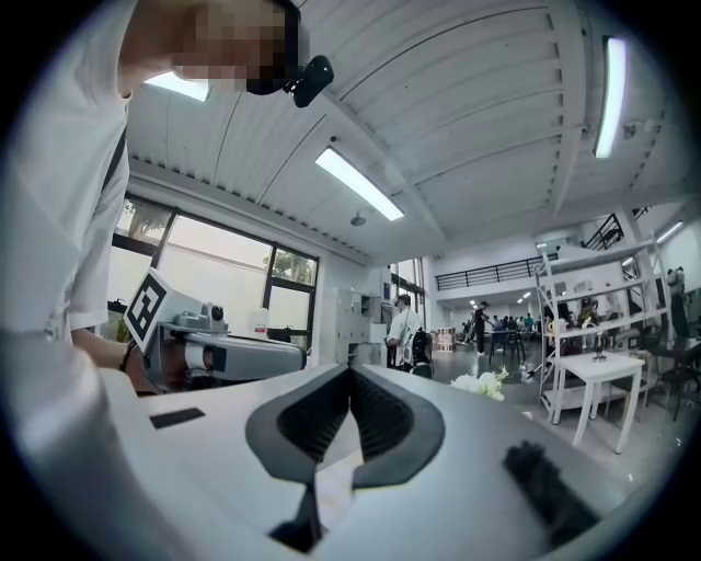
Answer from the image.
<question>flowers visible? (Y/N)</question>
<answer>Y</answer>
